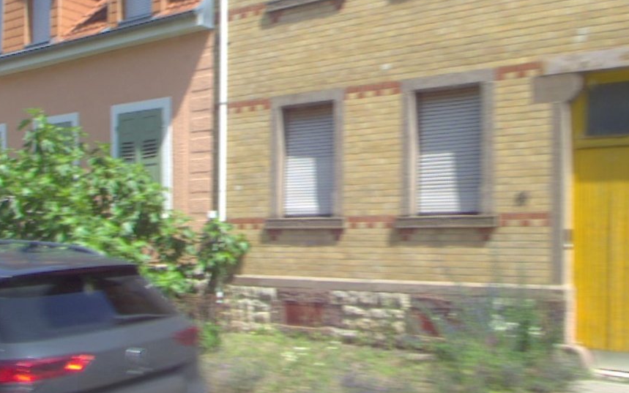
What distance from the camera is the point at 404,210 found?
30.1 ft

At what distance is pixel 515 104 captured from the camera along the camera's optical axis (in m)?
8.45

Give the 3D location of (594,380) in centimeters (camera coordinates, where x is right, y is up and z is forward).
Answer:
(297, -188, 754)

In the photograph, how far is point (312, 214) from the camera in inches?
397

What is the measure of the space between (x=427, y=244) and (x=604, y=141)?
233 cm

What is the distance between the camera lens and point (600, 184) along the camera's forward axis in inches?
317

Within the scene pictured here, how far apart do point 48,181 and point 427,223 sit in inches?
190

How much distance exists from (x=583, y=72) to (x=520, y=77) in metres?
0.69

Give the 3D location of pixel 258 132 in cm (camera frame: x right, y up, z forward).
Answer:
(-80, 89, 1052)

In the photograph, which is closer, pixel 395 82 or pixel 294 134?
pixel 395 82

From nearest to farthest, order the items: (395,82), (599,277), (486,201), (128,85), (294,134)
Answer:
(599,277) → (486,201) → (395,82) → (294,134) → (128,85)

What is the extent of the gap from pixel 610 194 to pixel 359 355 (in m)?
3.34

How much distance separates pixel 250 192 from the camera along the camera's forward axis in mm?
10546

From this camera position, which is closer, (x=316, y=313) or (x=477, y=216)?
(x=477, y=216)

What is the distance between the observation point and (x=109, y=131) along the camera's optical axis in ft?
40.4

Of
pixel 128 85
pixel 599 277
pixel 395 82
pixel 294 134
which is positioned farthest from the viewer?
pixel 128 85

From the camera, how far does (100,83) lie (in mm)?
12450

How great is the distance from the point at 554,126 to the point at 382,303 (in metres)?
2.94

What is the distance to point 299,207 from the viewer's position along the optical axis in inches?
401

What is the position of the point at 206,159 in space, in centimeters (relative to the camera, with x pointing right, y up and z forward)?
(-166, 53, 1106)

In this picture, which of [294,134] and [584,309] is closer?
[584,309]

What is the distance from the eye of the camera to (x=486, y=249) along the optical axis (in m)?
8.54

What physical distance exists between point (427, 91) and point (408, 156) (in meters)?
0.81
